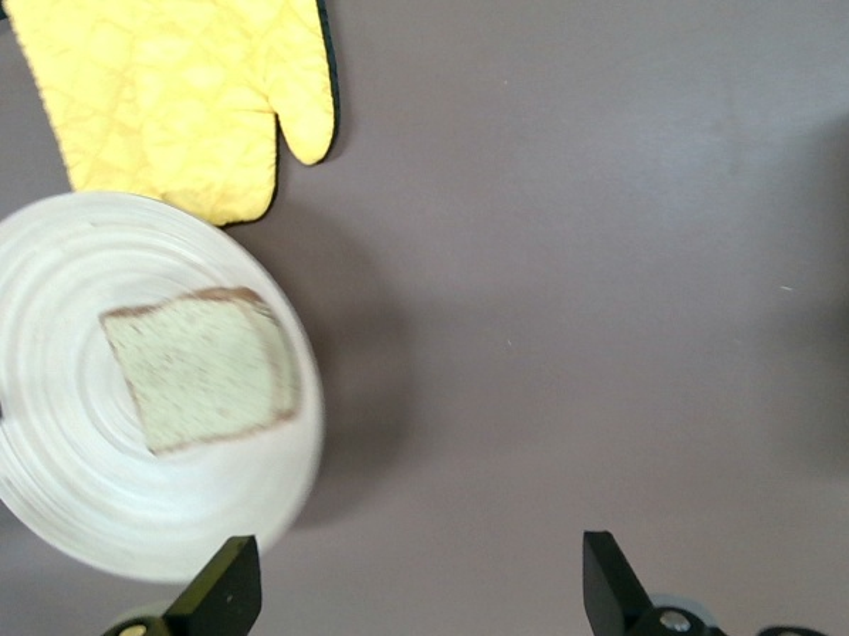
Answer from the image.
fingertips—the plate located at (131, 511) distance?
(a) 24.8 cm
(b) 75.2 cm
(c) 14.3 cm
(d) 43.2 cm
d
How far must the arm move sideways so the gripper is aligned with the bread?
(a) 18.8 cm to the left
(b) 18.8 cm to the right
a
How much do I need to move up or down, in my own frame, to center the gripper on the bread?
1.5 cm up
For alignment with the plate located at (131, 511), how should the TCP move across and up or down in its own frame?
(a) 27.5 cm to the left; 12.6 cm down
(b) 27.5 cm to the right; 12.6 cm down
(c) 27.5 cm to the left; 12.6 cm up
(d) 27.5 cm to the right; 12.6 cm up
a
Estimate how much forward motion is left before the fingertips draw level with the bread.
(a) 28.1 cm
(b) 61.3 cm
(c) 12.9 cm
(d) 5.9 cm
a
